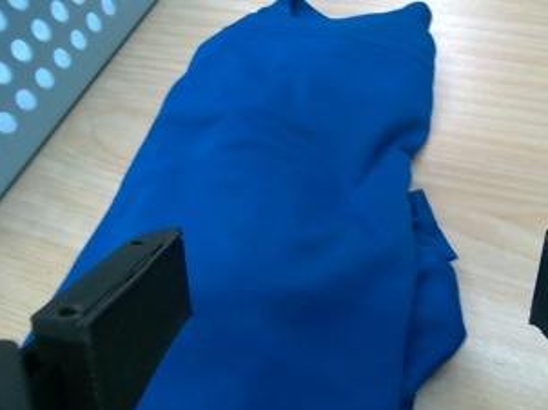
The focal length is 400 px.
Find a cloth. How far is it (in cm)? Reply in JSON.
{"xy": [302, 225], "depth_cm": 13.2}
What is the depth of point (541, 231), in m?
0.153
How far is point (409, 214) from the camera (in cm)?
13.8
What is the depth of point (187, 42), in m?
0.232
